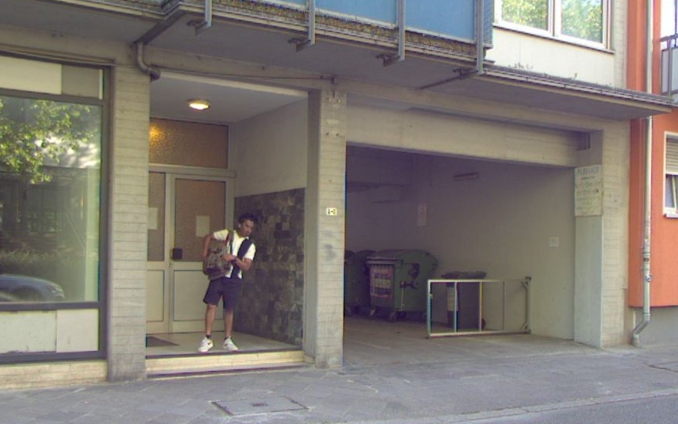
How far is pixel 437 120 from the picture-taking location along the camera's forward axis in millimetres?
11274

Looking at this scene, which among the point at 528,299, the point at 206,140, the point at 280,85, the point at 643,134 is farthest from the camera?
the point at 528,299

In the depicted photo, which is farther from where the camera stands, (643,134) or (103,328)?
(643,134)

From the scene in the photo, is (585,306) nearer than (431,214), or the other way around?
(585,306)

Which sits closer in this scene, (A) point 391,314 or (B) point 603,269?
(B) point 603,269

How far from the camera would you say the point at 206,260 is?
8990 millimetres

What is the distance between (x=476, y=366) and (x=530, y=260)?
4418mm

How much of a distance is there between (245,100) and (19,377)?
15.1ft

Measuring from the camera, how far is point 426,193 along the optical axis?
637 inches

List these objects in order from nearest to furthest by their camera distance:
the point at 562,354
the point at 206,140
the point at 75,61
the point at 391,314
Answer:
the point at 75,61 → the point at 562,354 → the point at 206,140 → the point at 391,314

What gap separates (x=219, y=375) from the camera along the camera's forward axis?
840cm

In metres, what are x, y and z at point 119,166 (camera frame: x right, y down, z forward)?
(-2.38, -0.47, 8.14)

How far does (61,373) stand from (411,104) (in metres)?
5.95

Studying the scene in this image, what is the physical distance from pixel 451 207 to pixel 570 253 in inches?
130

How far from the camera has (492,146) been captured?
11.8m

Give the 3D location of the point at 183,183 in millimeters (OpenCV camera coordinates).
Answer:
(-2318, -404, 11149)

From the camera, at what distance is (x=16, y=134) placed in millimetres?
10759

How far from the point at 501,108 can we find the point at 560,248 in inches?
123

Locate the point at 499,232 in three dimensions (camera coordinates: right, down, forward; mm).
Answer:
(3007, 379, 14312)

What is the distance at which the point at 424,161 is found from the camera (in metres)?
16.3

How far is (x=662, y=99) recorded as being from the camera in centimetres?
1168

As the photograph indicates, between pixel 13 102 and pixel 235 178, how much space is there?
382cm

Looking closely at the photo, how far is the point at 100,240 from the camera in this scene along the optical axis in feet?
26.8
